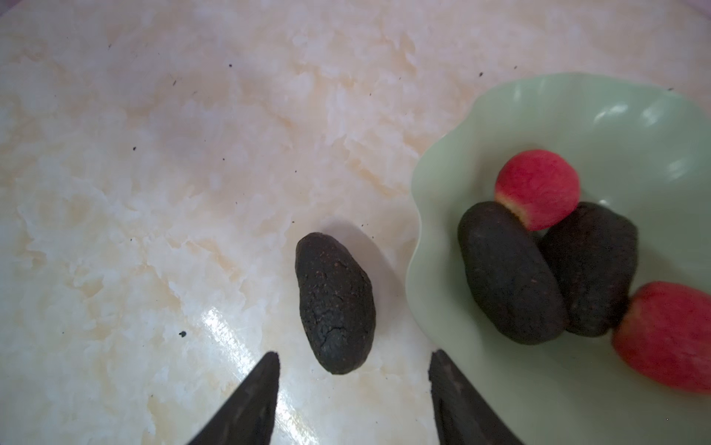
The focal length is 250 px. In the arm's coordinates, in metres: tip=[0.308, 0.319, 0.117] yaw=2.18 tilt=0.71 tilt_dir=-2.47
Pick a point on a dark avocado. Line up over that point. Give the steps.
Dark avocado: pixel (337, 306)
Going straight down, the gripper lands at: (356, 335)
Error right in the picture: about -0.012 m
Error up in the picture: about 0.016 m
Picture right, in the arm's axes = (cos(yaw), sin(yaw)) = (cos(2.18), sin(2.18)) = (-0.572, 0.820)
Picture up, in the arm's axes = (-sin(yaw), cos(yaw)) = (-0.820, -0.572)
Move = error right * picture right + error up * picture up = -0.012 * (-0.572, 0.820) + 0.016 * (-0.820, -0.572) = (-0.006, -0.019) m
New position = tip + move = (0.308, 0.319) + (-0.006, -0.019) = (0.302, 0.300) m
Length of the move = sqrt((-0.006)^2 + (-0.019)^2) = 0.01992 m
Lined up before the move (within 0.02 m)? 0.01992 < 0.02, so yes
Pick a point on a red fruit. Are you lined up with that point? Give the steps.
Red fruit: pixel (537, 189)
Going straight down, the gripper lands at: (356, 335)
Error right in the picture: about 0.121 m
Error up in the picture: about 0.085 m
Picture right, in the arm's axes = (cos(yaw), sin(yaw)) = (cos(2.18), sin(2.18)) = (-0.572, 0.820)
Picture up, in the arm's axes = (-sin(yaw), cos(yaw)) = (-0.820, -0.572)
Move = error right * picture right + error up * picture up = 0.121 * (-0.572, 0.820) + 0.085 * (-0.820, -0.572) = (-0.139, 0.051) m
New position = tip + move = (0.308, 0.319) + (-0.139, 0.051) = (0.169, 0.370) m
Length of the move = sqrt((-0.139)^2 + 0.051^2) = 0.148 m
Lined up (within 0.02 m)? 0.148 >= 0.02, so no
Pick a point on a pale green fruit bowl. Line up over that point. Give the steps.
Pale green fruit bowl: pixel (630, 133)
Going straight down, the gripper lands at: (356, 335)
Error right in the picture: about 0.191 m
Error up in the picture: about 0.122 m
Picture right, in the arm's axes = (cos(yaw), sin(yaw)) = (cos(2.18), sin(2.18)) = (-0.572, 0.820)
Picture up, in the arm's axes = (-sin(yaw), cos(yaw)) = (-0.820, -0.572)
Move = error right * picture right + error up * picture up = 0.191 * (-0.572, 0.820) + 0.122 * (-0.820, -0.572) = (-0.209, 0.087) m
New position = tip + move = (0.308, 0.319) + (-0.209, 0.087) = (0.099, 0.406) m
Length of the move = sqrt((-0.209)^2 + 0.087^2) = 0.226 m
Lined up before the move (within 0.02 m)? 0.226 >= 0.02, so no
